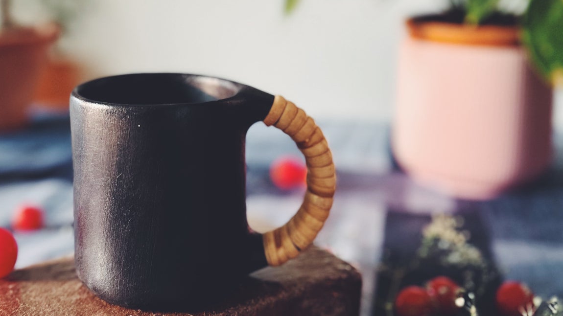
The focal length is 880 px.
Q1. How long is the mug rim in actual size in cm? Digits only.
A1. 8.2

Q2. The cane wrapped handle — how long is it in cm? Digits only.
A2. 7.0

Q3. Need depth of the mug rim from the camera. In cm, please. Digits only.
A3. 38.1

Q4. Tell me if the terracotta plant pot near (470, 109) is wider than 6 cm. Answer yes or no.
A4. Yes

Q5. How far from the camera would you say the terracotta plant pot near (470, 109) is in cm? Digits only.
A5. 63.3

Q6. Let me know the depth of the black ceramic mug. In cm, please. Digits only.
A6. 38.9

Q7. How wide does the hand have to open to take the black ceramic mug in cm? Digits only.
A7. 11.7

